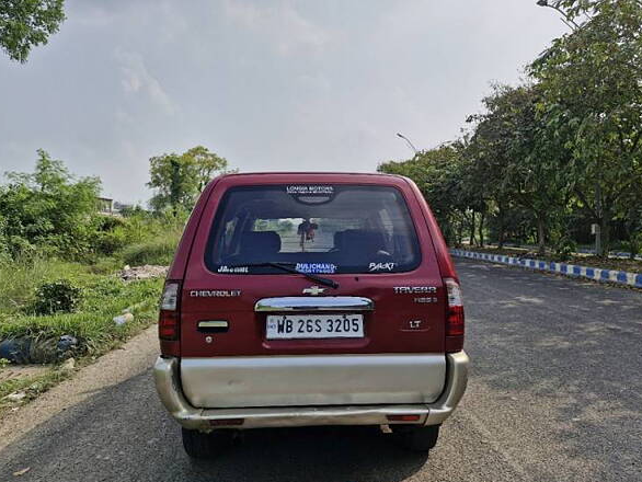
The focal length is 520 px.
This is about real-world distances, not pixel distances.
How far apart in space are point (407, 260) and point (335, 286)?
44cm

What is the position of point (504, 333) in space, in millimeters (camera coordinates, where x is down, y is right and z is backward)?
(1216, 2413, -6792)

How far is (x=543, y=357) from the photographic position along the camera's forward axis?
557 cm

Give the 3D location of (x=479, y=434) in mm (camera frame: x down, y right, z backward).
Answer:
(1317, 1079, -3527)

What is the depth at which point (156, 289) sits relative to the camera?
34.2 ft

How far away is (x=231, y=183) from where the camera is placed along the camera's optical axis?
119 inches

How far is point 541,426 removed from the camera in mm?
3668

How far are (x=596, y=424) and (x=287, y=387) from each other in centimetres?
246

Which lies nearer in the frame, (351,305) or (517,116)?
(351,305)

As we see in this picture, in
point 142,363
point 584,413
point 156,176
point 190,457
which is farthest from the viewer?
point 156,176

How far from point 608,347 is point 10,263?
12.3m

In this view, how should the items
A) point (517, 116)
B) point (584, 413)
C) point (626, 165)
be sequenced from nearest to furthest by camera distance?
point (584, 413) < point (626, 165) < point (517, 116)

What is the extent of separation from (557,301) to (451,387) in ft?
26.7

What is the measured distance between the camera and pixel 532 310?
8709 mm

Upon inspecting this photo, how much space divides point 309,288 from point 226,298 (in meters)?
0.43

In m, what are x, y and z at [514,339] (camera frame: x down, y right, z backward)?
(1.23, 2.42, -6.46)

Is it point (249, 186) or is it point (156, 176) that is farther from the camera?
point (156, 176)

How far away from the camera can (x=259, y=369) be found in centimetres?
262

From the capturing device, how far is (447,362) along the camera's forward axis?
8.90ft

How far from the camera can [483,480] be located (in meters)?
2.88

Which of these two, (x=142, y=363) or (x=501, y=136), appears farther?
(x=501, y=136)

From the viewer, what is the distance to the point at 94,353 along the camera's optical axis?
600 centimetres

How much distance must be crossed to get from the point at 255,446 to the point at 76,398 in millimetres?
2055
